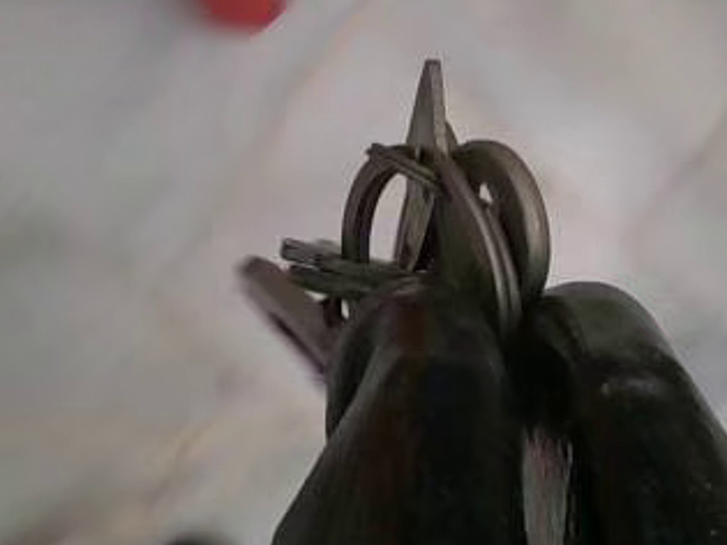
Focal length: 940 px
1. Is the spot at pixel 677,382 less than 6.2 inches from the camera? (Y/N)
Y
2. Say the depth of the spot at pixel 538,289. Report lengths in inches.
3.7 inches
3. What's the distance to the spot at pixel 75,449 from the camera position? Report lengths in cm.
61.9 centimetres
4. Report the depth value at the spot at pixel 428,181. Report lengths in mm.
100 millimetres
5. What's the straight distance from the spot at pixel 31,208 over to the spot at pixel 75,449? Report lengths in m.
0.164 metres
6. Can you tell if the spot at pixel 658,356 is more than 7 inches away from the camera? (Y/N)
N
